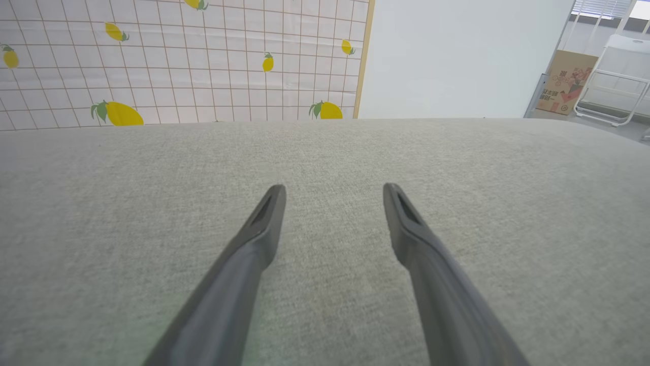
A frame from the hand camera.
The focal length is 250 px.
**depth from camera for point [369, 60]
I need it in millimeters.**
921

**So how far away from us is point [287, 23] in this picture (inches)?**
26.1

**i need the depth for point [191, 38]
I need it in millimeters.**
616

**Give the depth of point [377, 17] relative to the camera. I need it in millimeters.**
861

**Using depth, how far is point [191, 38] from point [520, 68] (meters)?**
1.439

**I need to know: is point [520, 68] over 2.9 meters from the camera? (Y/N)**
N.

